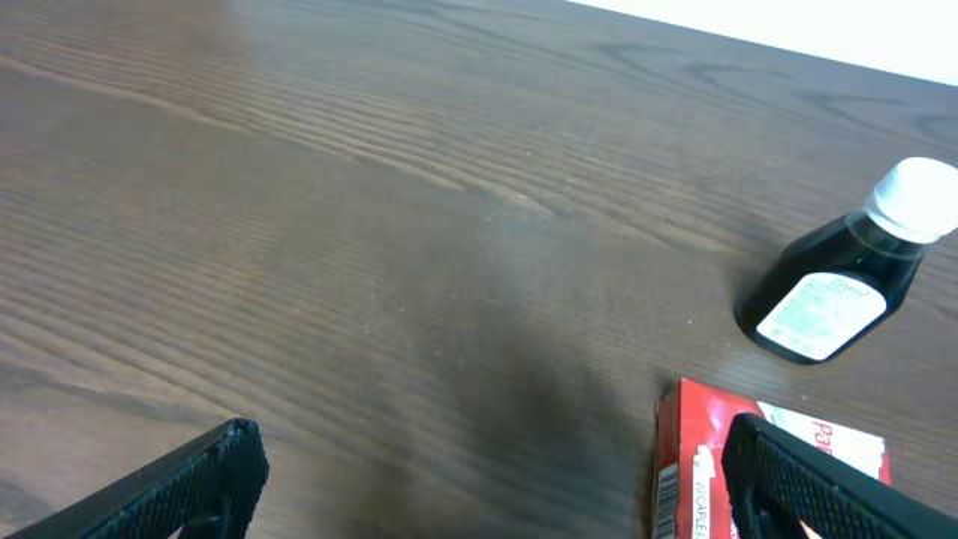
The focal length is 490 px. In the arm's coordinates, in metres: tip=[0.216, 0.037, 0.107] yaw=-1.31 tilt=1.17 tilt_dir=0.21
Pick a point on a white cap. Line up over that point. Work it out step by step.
White cap: at (913, 201)
Spot straight below the gripper: below the picture
Gap right in the picture ≈ 0.171 m
Gap up in the picture ≈ 0.107 m
Picture right, in the arm's axes = (cos(yaw), sin(yaw)) = (cos(-1.31), sin(-1.31)) = (0.258, -0.966)
Picture up, in the arm's axes = (-sin(yaw), cos(yaw)) = (0.966, 0.258)
Move = gap right × picture right + gap up × picture up = 0.171 × (0.258, -0.966) + 0.107 × (0.966, 0.258) = (0.147, -0.138) m
New position = tip + move = (0.216, 0.037) + (0.147, -0.138) = (0.363, -0.101) m
Distance to move = √(0.147² + (-0.138)²) = 0.202 m
Already lined up (within 0.02 m)? 0.202 ≥ 0.02, so no
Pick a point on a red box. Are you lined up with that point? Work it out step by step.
Red box: at (696, 410)
Spot straight below the gripper: below the picture
Gap right in the picture ≈ 0.103 m
Gap up in the picture ≈ 0.052 m
Picture right, in the arm's axes = (cos(yaw), sin(yaw)) = (cos(-1.31), sin(-1.31)) = (0.258, -0.966)
Picture up, in the arm's axes = (-sin(yaw), cos(yaw)) = (0.966, 0.258)
Move = gap right × picture right + gap up × picture up = 0.103 × (0.258, -0.966) + 0.052 × (0.966, 0.258) = (0.077, -0.086) m
New position = tip + move = (0.216, 0.037) + (0.077, -0.086) = (0.293, -0.049) m
Distance to move = √(0.077² + (-0.086)²) = 0.115 m
Lined up (within 0.02 m)? 0.115 ≥ 0.02, so no
